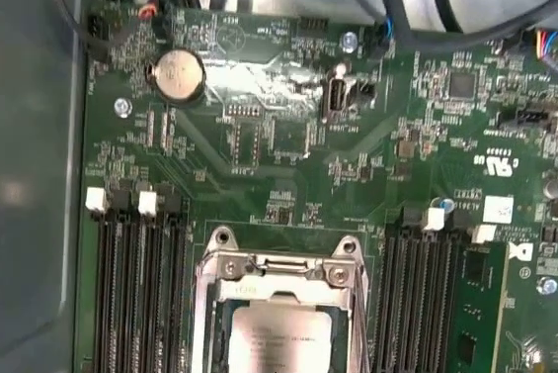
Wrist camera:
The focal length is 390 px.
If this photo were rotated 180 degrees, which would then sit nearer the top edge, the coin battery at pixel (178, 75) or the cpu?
the cpu
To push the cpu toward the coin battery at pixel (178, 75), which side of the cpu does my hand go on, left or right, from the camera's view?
right
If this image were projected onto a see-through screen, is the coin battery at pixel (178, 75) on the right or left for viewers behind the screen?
right
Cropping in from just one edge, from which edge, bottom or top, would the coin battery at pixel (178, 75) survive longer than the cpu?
bottom
